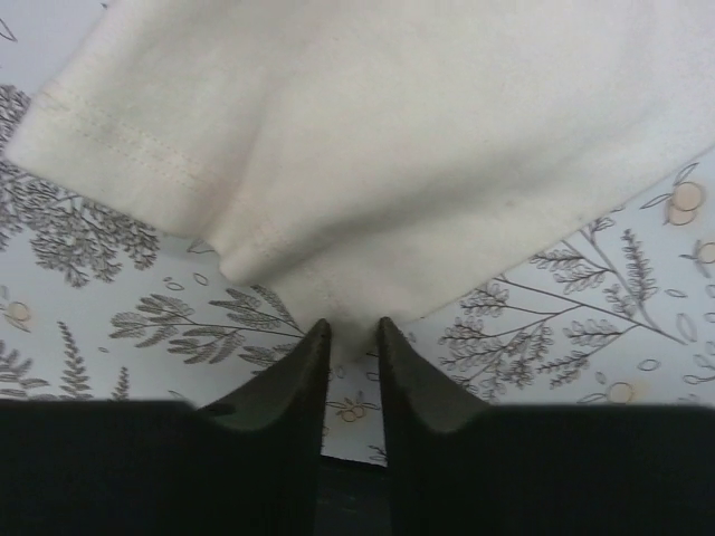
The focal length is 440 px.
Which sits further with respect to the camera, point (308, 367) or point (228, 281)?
point (228, 281)

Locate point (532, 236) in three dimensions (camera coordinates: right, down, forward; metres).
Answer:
(0.056, -0.012, 0.140)

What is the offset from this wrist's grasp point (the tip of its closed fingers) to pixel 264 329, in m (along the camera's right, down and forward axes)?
(-0.032, 0.001, 0.007)

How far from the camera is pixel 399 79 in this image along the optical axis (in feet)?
0.427

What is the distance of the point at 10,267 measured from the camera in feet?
0.512

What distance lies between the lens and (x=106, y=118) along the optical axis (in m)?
0.115

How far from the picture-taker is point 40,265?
155 mm

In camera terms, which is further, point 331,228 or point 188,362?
point 188,362

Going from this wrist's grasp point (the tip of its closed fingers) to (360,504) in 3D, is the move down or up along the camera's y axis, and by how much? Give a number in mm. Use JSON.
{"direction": "down", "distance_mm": 71}

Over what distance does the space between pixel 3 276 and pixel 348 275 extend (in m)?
0.125

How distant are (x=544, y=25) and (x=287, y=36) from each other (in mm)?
74

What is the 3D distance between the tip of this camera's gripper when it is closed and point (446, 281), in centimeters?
3.5

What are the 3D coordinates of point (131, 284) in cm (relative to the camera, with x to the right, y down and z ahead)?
(-8.0, 0.4, 15.5)

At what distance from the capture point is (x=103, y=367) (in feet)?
0.538

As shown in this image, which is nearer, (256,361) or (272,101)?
(272,101)

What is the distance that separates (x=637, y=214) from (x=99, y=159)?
6.30 inches

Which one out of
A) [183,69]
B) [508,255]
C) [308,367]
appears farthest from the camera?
[508,255]

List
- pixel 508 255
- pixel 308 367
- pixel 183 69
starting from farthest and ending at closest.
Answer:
1. pixel 508 255
2. pixel 183 69
3. pixel 308 367

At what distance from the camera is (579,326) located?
0.148 metres

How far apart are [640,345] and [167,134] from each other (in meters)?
0.166

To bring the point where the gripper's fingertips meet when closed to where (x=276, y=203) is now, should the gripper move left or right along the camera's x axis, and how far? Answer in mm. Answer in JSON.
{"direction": "left", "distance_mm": 24}

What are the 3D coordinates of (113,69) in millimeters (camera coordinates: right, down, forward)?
(-63, -53, 112)

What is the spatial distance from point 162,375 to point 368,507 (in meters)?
0.094

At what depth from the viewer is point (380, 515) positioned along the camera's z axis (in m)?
0.171

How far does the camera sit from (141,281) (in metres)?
0.154

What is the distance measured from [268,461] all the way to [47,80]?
0.147 metres

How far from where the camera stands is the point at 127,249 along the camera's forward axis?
0.497ft
